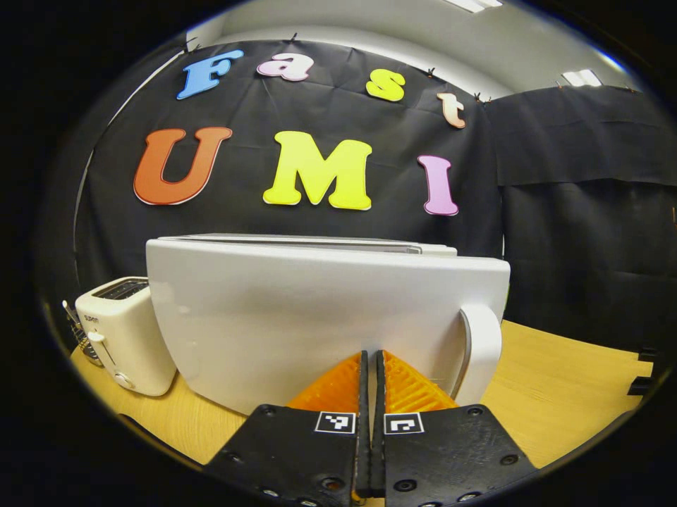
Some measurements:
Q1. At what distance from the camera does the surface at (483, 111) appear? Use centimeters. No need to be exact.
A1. 83

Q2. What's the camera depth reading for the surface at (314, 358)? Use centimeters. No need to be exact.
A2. 14

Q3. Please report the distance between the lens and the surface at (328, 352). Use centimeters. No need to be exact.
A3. 14

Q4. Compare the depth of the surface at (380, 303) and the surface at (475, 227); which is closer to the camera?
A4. surface at (380, 303)

